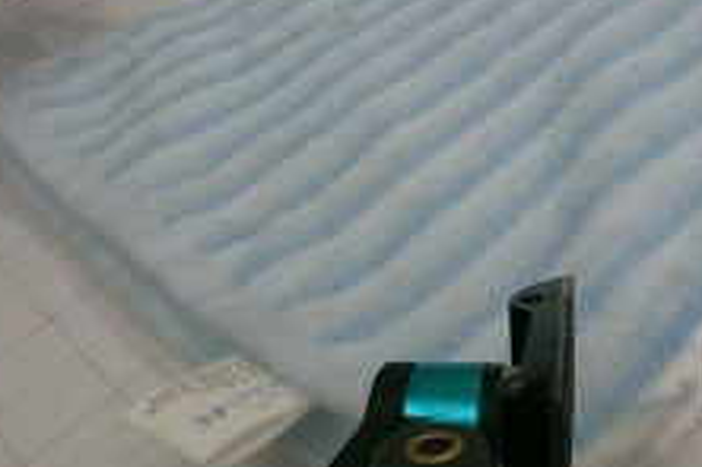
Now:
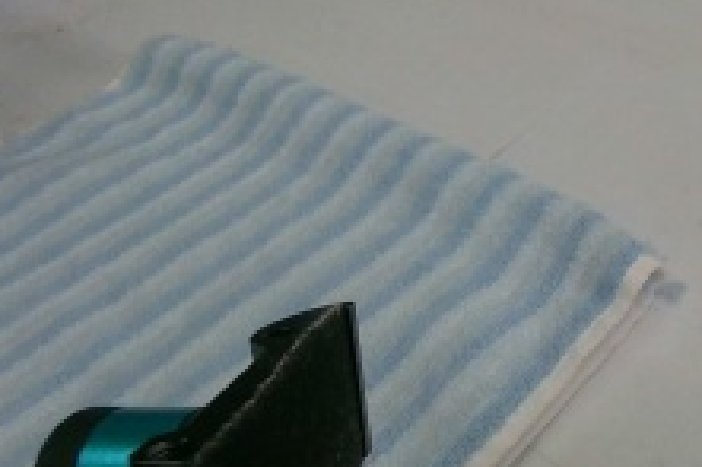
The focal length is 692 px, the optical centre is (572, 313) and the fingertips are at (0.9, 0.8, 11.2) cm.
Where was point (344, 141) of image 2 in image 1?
out of view
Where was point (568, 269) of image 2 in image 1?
out of view
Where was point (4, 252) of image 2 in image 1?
out of view
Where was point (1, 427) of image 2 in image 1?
[434, 105]
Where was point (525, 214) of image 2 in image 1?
out of view
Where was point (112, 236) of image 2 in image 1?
out of view
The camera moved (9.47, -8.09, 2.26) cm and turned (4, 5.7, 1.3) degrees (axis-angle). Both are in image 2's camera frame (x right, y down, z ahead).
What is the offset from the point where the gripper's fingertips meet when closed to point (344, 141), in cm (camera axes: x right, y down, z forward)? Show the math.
Same point in image 1: out of view, so can't triangulate
Estimated depth ~ 27.9 cm
Right of the camera = (x - centre x) * depth / focal length = (344 - 572) * 27.9 / 692 = -9.2 cm
Down from the camera = (y - centre y) * depth / focal length = (141 - 313) * 27.9 / 692 = -6.9 cm
Offset = (right, down, depth) - fingertips = (-9.2, -6.9, 27.9) - (0.9, 0.8, 11.2) = (-10.1, -7.7, 16.7) cm
Between the fingers? no
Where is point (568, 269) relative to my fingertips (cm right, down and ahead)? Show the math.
Same point in image 1: out of view, so can't triangulate
Estimated depth ~ 22.5 cm
Right of the camera = (x - centre x) * depth / focal length = (568 - 572) * 22.5 / 692 = -0.1 cm
Down from the camera = (y - centre y) * depth / focal length = (269 - 313) * 22.5 / 692 = -1.4 cm
Offset = (right, down, depth) - fingertips = (-0.1, -1.4, 22.5) - (0.9, 0.8, 11.2) = (-1.0, -2.2, 11.3) cm
Between the fingers? no
